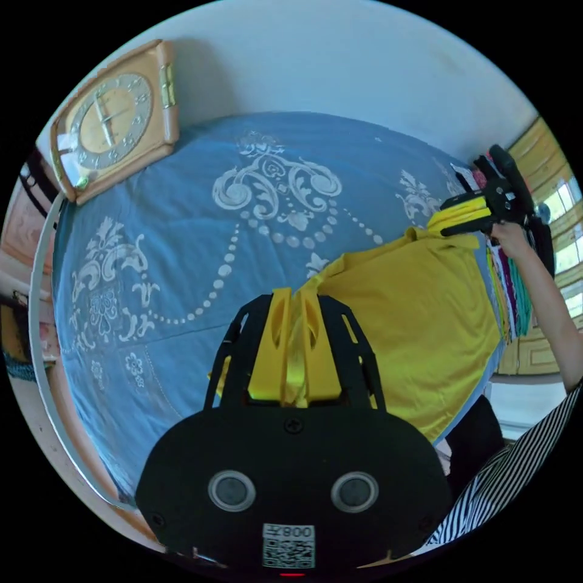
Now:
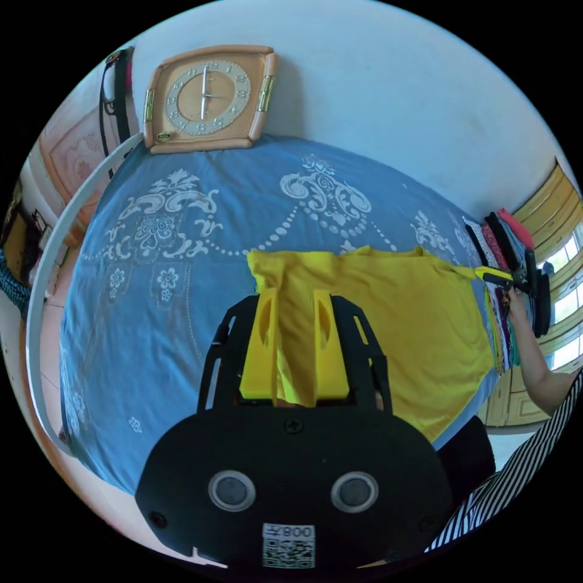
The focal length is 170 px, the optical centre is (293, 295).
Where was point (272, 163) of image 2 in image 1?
[201, 165]
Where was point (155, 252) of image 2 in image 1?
[112, 338]
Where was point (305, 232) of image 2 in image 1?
[255, 261]
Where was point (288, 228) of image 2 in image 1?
[233, 261]
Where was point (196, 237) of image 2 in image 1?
[139, 309]
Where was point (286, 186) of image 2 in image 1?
[221, 195]
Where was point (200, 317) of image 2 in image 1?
[176, 398]
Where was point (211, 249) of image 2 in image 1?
[157, 322]
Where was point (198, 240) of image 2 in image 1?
[142, 314]
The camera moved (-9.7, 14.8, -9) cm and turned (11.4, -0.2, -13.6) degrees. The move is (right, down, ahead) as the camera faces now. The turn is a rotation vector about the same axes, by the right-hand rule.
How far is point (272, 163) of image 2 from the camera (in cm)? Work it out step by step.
Same point in image 1: (201, 165)
Lens distortion: too large to triangulate
Estimated depth ≈ 51.4 cm
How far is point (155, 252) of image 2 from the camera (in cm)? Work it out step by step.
Same point in image 1: (112, 338)
Lens distortion: too large to triangulate
Estimated depth ≈ 32.2 cm
